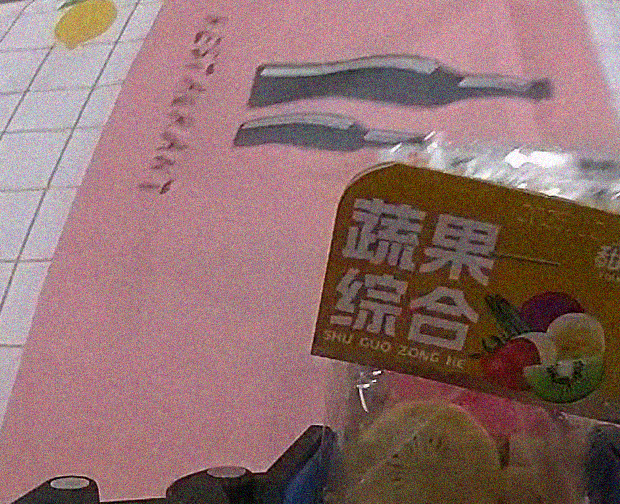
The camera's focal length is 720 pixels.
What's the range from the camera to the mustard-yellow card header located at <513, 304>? about 114 mm
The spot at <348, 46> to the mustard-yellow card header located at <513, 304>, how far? about 342 mm
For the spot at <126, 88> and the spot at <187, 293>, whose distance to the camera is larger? the spot at <126, 88>
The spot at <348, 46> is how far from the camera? about 429 mm
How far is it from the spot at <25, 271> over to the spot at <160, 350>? about 90 mm
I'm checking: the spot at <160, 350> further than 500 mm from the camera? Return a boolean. false
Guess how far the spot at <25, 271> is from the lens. about 332 mm
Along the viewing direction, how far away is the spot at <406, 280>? about 118 mm
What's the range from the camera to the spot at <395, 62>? about 414 mm
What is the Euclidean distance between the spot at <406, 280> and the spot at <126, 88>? about 341 mm
